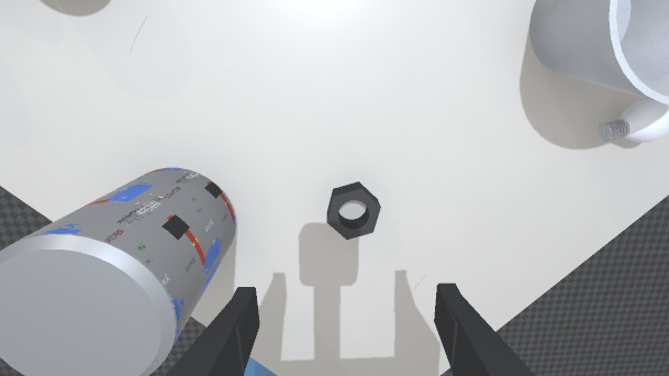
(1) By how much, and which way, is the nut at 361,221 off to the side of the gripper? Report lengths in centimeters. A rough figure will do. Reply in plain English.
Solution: Seen from the wrist camera, the nut at 361,221 is offset from the fingertips by 1 cm right.
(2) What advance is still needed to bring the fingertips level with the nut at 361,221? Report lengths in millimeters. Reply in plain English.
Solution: The fingertips would draw level with the nut at 361,221 after a forward move of 101 mm.
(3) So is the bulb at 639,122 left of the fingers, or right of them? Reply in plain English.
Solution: For alignment with the bulb at 639,122, the direction of travel is right.
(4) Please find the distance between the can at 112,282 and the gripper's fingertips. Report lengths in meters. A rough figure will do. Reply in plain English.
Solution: Distance from the claw tips to the can at 112,282 is estimated at 0.09 m.
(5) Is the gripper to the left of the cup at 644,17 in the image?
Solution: Yep
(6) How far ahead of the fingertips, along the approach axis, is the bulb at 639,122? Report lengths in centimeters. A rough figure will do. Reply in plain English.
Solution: The approach depth from the fingertips to the bulb at 639,122 is about 10 cm.
